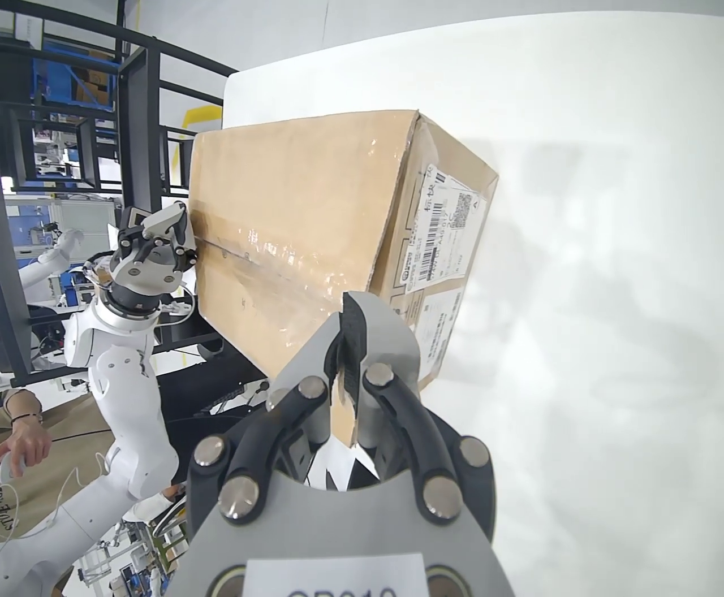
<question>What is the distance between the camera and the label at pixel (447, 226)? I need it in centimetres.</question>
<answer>20.8cm or so.</answer>
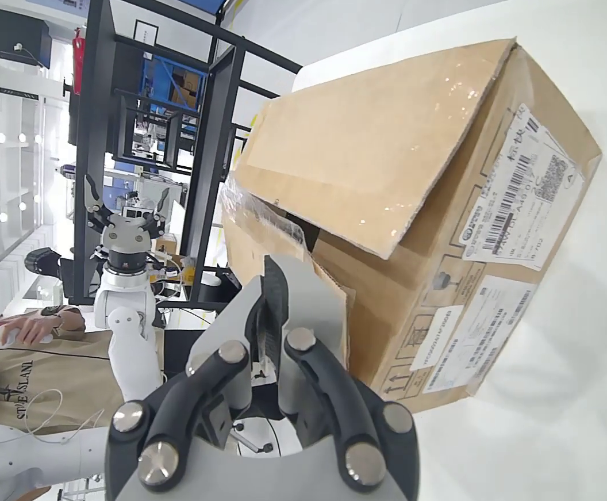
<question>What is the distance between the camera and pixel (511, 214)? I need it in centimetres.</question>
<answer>17.7cm or so.</answer>
